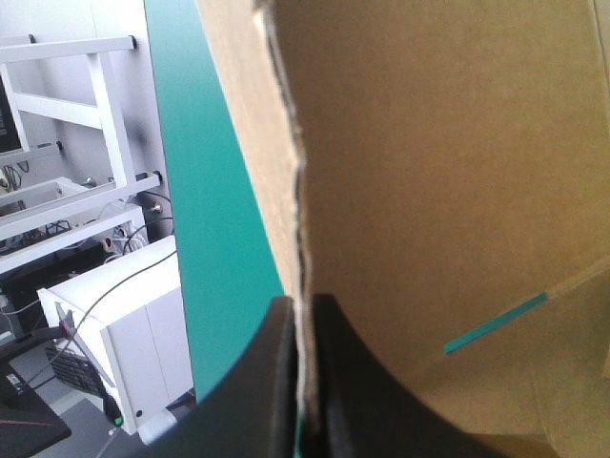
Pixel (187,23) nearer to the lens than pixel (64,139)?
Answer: yes
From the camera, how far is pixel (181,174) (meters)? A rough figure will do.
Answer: approximately 0.5 m
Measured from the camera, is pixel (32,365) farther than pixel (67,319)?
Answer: yes
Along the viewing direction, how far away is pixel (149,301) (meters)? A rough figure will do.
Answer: approximately 1.5 m
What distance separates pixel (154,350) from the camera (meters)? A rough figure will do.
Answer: approximately 1.5 m
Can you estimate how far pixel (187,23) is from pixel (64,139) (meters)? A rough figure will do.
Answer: approximately 2.3 m
